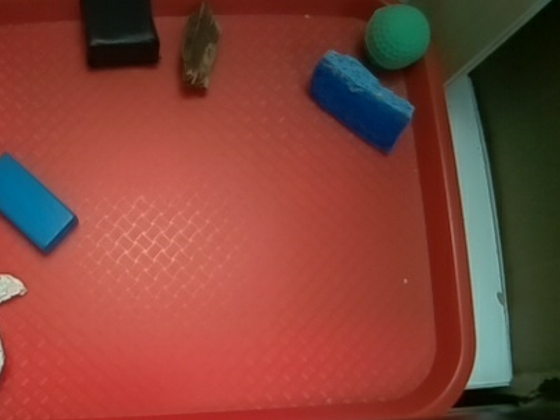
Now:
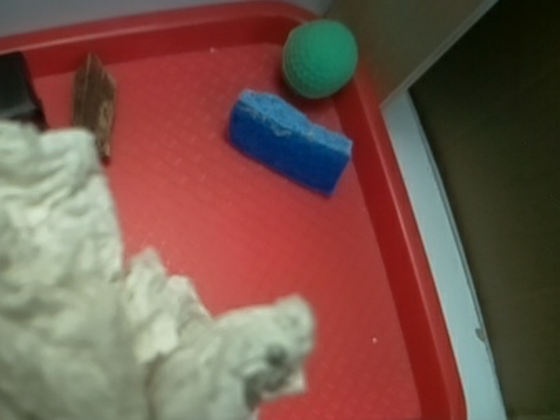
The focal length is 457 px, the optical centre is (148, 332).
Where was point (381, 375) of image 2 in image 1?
[406, 310]
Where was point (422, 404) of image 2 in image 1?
[438, 343]
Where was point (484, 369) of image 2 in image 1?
[499, 329]
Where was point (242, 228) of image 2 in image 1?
[307, 167]
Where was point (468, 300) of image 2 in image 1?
[494, 267]
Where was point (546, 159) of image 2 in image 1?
out of view
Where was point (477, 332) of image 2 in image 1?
[499, 295]
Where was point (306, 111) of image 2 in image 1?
[380, 77]
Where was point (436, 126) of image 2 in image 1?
[491, 112]
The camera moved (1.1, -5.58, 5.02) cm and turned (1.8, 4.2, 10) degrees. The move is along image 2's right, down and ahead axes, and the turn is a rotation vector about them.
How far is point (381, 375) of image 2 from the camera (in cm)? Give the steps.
Same point in image 1: (406, 310)
Lens distortion: small
With the camera's turn undone = (406, 310) rotated by (-1.8, -4.2, -10) degrees = (357, 285)
Parallax in y = 285 − 375 = -90 px
Pixels from centre = 285 − 332 = -47 px
Depth = (focal length × move down − pixels from centre × move ahead) ÷ parallax = (457 × (-5.58) − (-47) × 5.02) ÷ (-90) = (-2550.06 − (-235.94)) ÷ (-90) = -2314.12 ÷ (-90) = 25.7 cm
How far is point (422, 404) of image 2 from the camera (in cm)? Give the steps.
Same point in image 1: (438, 343)
Lens distortion: too large to triangulate
Estimated depth ≈ 24.9 cm
